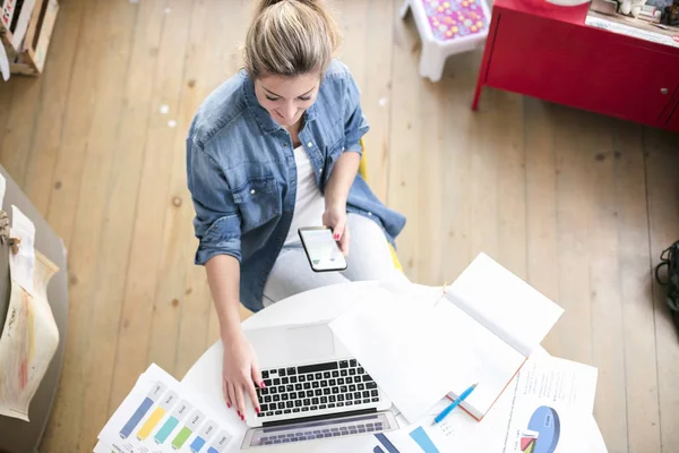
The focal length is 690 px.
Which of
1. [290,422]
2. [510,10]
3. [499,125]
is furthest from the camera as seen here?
[499,125]

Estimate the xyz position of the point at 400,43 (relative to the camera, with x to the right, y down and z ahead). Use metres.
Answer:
(0.23, -0.69, 2.60)

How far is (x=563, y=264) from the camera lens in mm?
2252

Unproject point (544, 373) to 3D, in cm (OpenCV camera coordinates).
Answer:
(42, 30, 142)

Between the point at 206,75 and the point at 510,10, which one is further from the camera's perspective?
the point at 206,75

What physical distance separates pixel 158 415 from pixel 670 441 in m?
1.50

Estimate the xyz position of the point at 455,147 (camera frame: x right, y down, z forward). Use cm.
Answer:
(41, -28, 242)

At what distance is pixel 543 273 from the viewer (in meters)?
2.24

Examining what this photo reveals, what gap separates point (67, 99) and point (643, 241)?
2.08 meters

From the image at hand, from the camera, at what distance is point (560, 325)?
2170mm

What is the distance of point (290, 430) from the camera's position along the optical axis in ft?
4.45

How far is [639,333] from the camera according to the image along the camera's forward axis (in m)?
2.16

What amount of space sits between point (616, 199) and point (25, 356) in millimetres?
1879

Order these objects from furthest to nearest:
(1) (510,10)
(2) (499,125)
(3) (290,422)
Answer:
(2) (499,125) > (1) (510,10) > (3) (290,422)

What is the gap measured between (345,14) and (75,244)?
131cm

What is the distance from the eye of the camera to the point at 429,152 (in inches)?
95.3

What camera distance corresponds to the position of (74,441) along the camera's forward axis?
6.63 ft

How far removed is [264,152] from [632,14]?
4.01 feet

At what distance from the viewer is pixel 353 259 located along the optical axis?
1718 mm

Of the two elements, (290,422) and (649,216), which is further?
(649,216)

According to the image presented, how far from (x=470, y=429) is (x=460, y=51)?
150 cm

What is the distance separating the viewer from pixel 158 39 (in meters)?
2.62

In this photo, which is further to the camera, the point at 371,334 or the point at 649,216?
the point at 649,216
